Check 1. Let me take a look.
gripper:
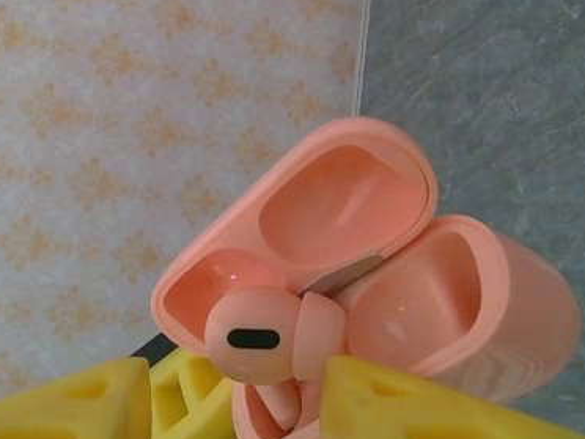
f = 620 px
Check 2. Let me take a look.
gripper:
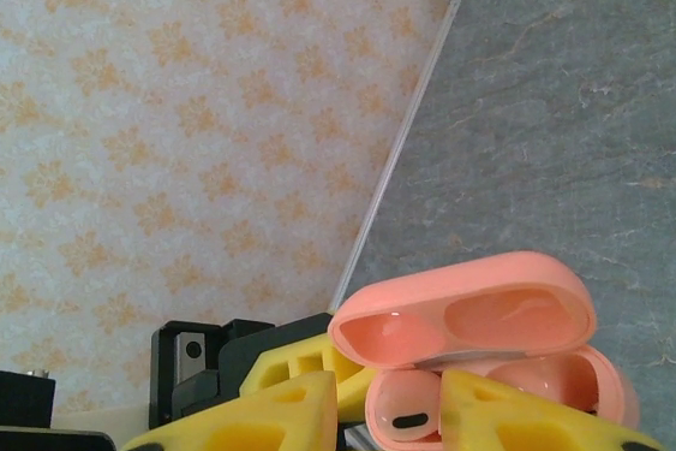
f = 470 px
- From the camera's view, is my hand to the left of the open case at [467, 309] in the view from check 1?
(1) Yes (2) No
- 1
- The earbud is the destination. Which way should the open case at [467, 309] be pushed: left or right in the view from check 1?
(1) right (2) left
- 2
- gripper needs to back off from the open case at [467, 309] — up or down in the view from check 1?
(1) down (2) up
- 1
